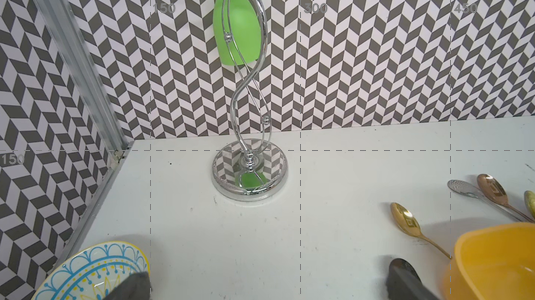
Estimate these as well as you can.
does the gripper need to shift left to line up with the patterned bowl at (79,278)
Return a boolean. true
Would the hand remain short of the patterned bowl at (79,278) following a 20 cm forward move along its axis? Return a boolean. false
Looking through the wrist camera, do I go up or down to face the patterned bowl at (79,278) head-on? down
